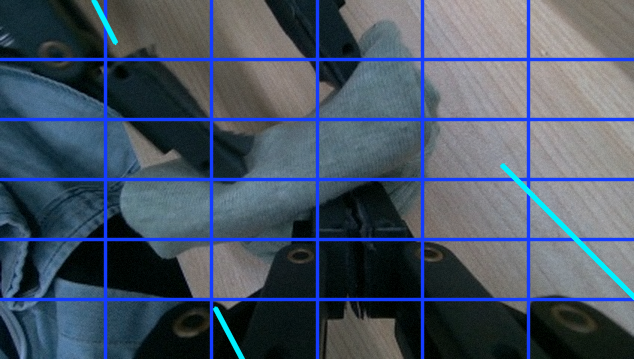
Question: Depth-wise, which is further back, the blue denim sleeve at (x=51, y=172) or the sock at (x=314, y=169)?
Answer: blue denim sleeve

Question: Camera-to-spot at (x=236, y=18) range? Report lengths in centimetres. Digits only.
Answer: 15.1

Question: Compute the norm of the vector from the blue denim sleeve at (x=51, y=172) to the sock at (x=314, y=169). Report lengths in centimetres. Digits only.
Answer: 22.8

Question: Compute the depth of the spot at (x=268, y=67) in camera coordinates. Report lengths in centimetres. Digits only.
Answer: 14.1

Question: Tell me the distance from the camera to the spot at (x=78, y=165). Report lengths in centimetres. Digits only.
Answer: 23.8

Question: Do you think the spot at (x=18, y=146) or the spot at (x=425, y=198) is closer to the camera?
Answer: spot at (x=425, y=198)

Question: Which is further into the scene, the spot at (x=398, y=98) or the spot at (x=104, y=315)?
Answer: spot at (x=104, y=315)

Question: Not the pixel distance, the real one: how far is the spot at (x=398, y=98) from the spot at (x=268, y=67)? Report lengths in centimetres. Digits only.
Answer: 8.7

